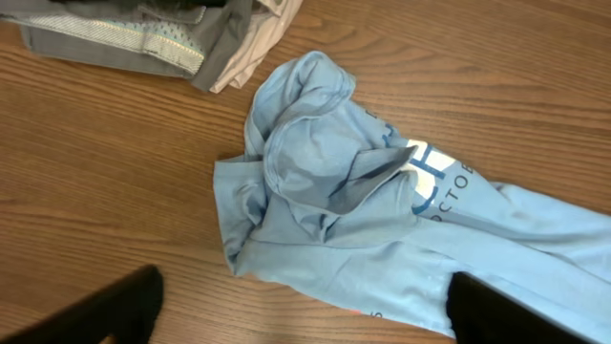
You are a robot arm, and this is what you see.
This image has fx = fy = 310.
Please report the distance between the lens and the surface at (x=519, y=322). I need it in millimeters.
65 mm
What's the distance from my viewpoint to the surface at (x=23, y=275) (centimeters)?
35.0 cm
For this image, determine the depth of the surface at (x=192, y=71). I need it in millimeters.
290 mm
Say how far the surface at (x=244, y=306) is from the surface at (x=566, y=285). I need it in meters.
0.381 m
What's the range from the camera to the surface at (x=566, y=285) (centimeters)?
36.5 cm
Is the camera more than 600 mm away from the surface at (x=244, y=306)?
nope
